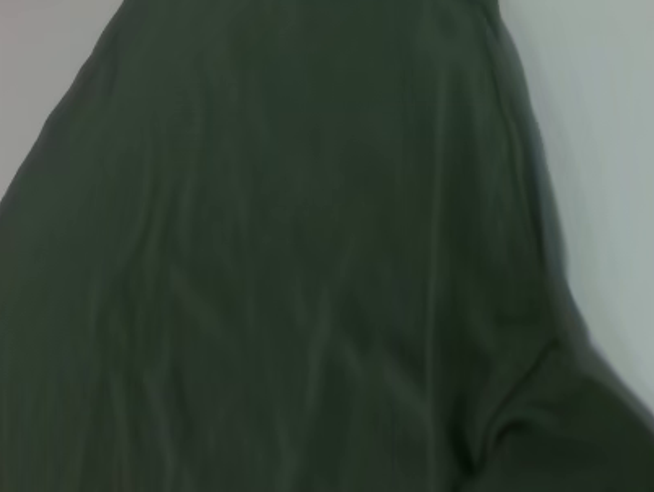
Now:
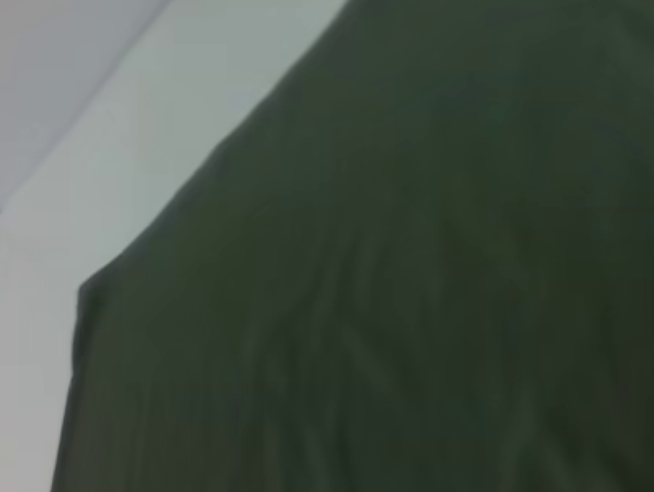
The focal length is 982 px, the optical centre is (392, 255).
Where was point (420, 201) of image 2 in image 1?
[227, 134]
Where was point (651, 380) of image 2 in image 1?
[424, 260]
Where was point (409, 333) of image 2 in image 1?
[226, 263]
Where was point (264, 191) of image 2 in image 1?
[93, 154]
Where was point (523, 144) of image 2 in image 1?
[308, 60]
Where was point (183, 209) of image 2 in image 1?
[24, 187]
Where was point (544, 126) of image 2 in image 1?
[324, 38]
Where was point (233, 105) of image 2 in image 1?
[61, 74]
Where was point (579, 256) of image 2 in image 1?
[361, 157]
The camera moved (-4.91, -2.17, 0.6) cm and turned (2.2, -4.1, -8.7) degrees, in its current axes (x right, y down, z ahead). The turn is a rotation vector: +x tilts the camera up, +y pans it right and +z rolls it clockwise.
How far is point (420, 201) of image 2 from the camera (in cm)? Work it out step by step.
Same point in image 1: (227, 134)
Lens distortion: small
Without the rotation = (227, 134) rotated by (-2.2, 4.1, 8.7) degrees = (316, 155)
Parallax in x = 316 - 420 = -104 px
Pixels from centre = 316 - 392 = -76 px
Depth = (focal length · move right - pixels from centre · move ahead) / parallax = (982 · (-4.91) - (-76) · 0.6) / (-104) = (-4821.62 - (-45.6)) / (-104) = -4776.02 / (-104) = 45.9 cm
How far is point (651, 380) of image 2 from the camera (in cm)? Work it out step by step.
Same point in image 1: (424, 260)
Lens distortion: small
Without the rotation = (424, 260) rotated by (-2.2, 4.1, 8.7) degrees = (490, 308)
Parallax in x = 490 - 651 = -161 px
Pixels from centre = 490 - 392 = 98 px
Depth = (focal length · move right - pixels from centre · move ahead) / parallax = (982 · (-4.91) - 98 · 0.6) / (-161) = (-4821.62 - 58.8) / (-161) = -4880.42 / (-161) = 30.3 cm
